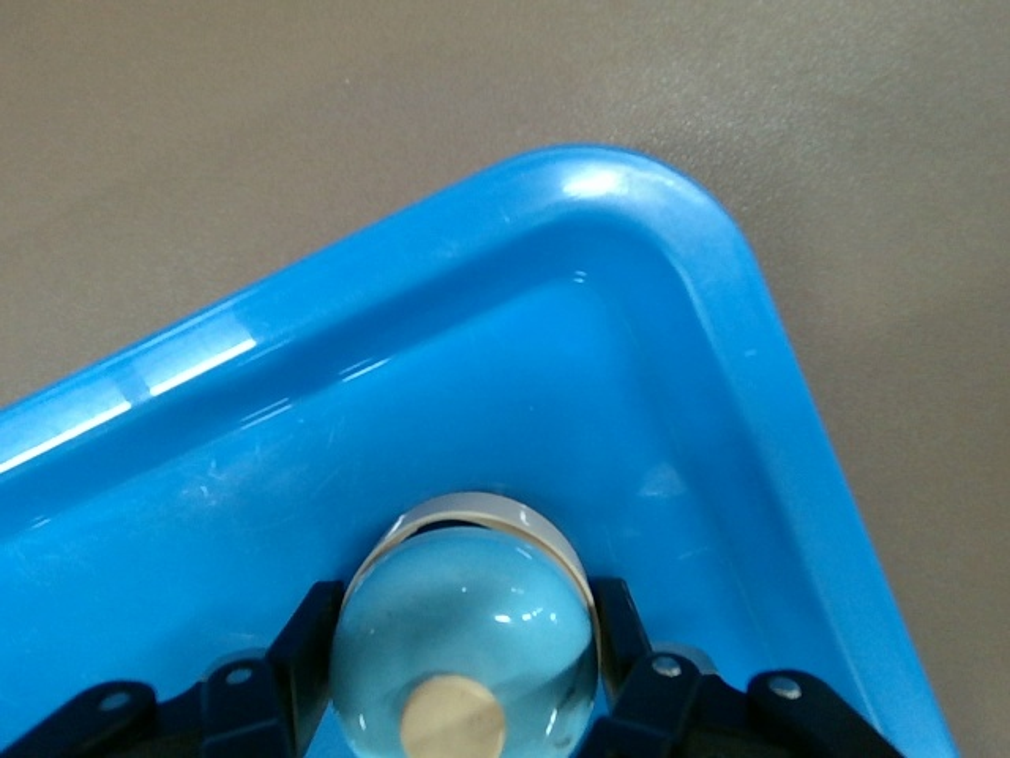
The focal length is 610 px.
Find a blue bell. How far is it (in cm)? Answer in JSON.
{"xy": [467, 640], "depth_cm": 11.4}
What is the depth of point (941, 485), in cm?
15.0
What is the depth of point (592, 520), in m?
0.152
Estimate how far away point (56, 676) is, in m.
0.164
